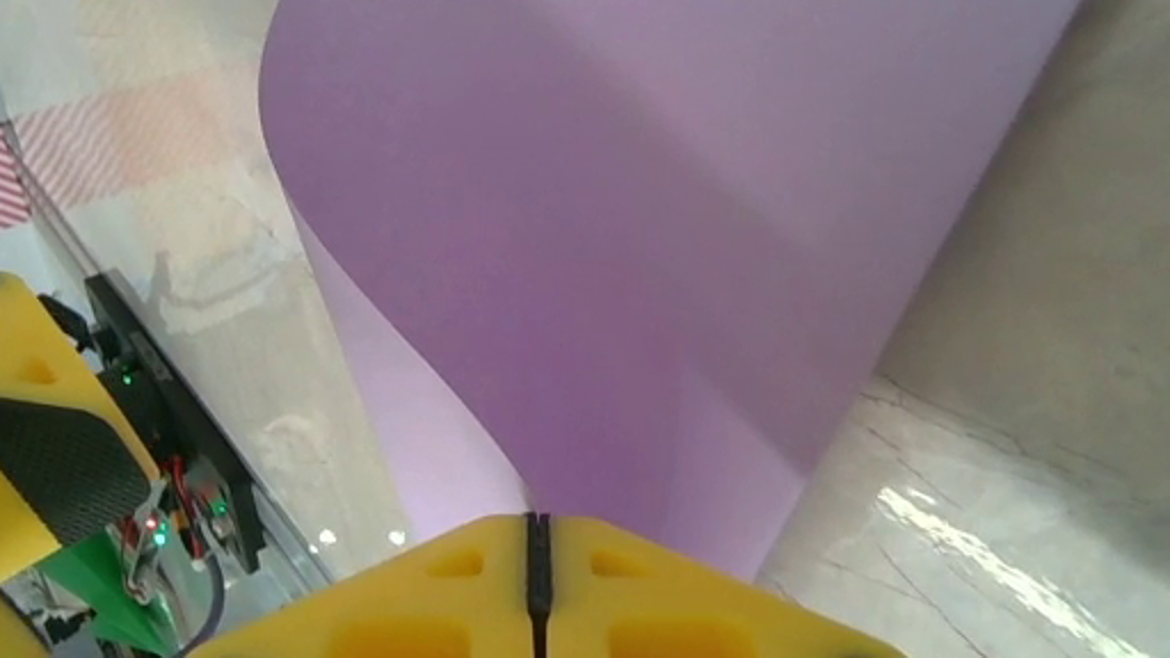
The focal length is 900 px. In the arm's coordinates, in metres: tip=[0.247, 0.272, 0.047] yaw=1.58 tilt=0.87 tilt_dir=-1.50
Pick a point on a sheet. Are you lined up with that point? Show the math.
Sheet: at (766, 85)
Spot straight below the gripper: (760, 411)
Gap right in the picture ≈ -0.006 m
Gap up in the picture ≈ 0.041 m
Picture right, in the arm's axes = (cos(yaw), sin(yaw)) = (cos(1.58), sin(1.58)) = (-0.009, 1.000)
Picture up, in the arm's axes = (-sin(yaw), cos(yaw)) = (-1.000, -0.009)
Move = gap right × picture right + gap up × picture up = -0.006 × (-0.009, 1.000) + 0.041 × (-1.000, -0.009) = (-0.041, -0.006) m
Target = tip + move = (0.247, 0.272) + (-0.041, -0.006) = (0.206, 0.266) m
Length of the move = √((-0.041)² + (-0.006)²) = 0.041 m
Lined up (within 0.02 m)? 0.041 ≥ 0.02, so no
